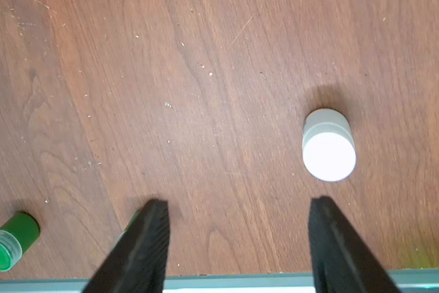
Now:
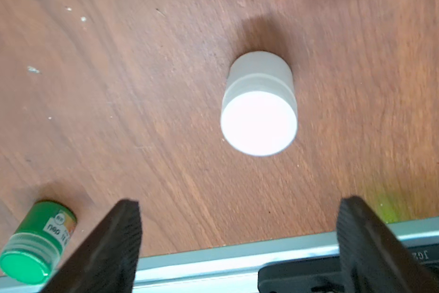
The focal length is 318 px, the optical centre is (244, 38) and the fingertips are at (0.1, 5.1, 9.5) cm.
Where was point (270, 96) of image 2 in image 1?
[340, 137]
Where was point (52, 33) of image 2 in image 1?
[187, 81]
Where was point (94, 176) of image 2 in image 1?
[188, 193]
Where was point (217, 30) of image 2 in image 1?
[300, 90]
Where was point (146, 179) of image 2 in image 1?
[228, 200]
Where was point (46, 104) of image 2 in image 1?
[169, 131]
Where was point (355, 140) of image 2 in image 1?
[395, 186]
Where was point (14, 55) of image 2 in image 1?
[158, 93]
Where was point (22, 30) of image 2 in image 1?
[168, 77]
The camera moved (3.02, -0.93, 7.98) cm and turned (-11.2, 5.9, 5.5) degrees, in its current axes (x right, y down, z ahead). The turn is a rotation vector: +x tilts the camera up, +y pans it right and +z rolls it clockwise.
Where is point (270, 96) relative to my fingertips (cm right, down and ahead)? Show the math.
Match in image 1: (340, 137)
Lens distortion: small
Corrected for the turn = (340, 137) rotated by (11.2, -5.9, -5.5) degrees = (308, 63)
Disparity in x = 308 − 270 = 38 px
Pixels from centre = 308 − 244 = 64 px
Depth = (focal length × move right − pixels from centre × move ahead) / disparity = (318 × 3.02 − 64 × 7.98) / 38 = (960.36 − 510.72) / 38 = 449.64 / 38 = 11.8 cm
Right of the camera ≈ 1.0 cm
Down from the camera ≈ 2.0 cm
Offset = (right, down, depth) − fingertips = (1.0, 2.0, 11.8) − (0.1, 5.1, 9.5) = (0.9, -3.1, 2.3) cm
Would the fingertips close on that exact spot? no
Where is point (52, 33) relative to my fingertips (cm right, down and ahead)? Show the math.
Match in image 1: (187, 81)
Lens distortion: small
Corrected for the turn = (187, 81) rotated by (11.2, -5.9, -5.5) degrees = (155, 26)
Disparity in x = 155 − 52 = 103 px
Pixels from centre = 155 − 244 = -89 px
Depth = (focal length × move right − pixels from centre × move ahead) / disparity = (318 × 3.02 − (-89) × 7.98) / 103 = (960.36 − (-710.22)) / 103 = 1670.58 / 103 = 16.2 cm
Right of the camera = (x − centre x) × depth / focal length = (52 − 244) × 16.2 / 318 = -9.8 cm
Down from the camera = (y − centre y) × depth / focal length = (33 − 38) × 16.2 / 318 = -0.3 cm
Offset = (right, down, depth) − fingertips = (-9.8, -0.3, 16.2) − (0.1, 5.1, 9.5) = (-9.9, -5.4, 6.7) cm
Would the fingertips close on that exact spot? no
